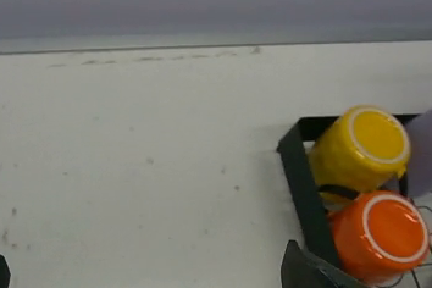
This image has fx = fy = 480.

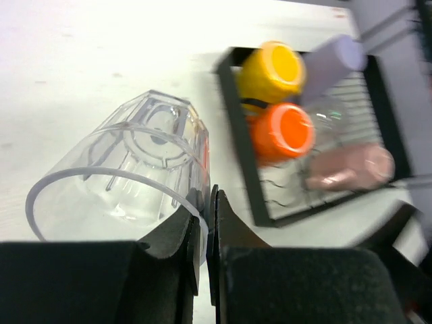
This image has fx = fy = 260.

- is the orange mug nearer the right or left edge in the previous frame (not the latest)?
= right
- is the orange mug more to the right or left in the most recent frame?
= right
